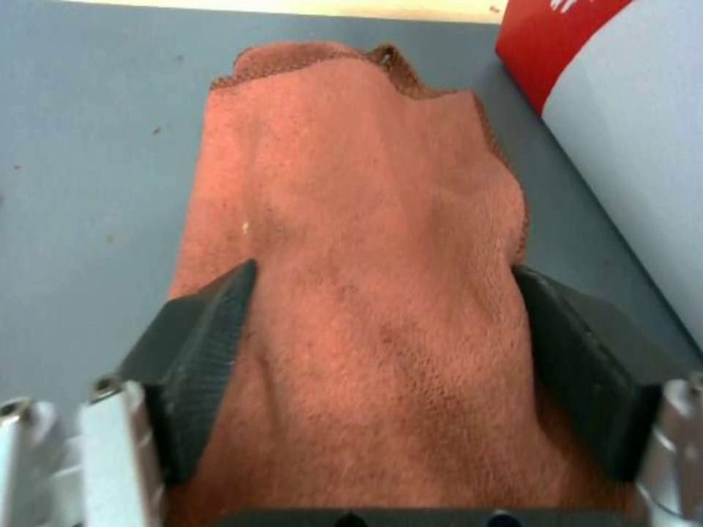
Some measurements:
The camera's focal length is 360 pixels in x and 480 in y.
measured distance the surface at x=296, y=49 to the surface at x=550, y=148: 154 millimeters
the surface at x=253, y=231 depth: 141 millimeters
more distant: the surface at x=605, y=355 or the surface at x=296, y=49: the surface at x=296, y=49
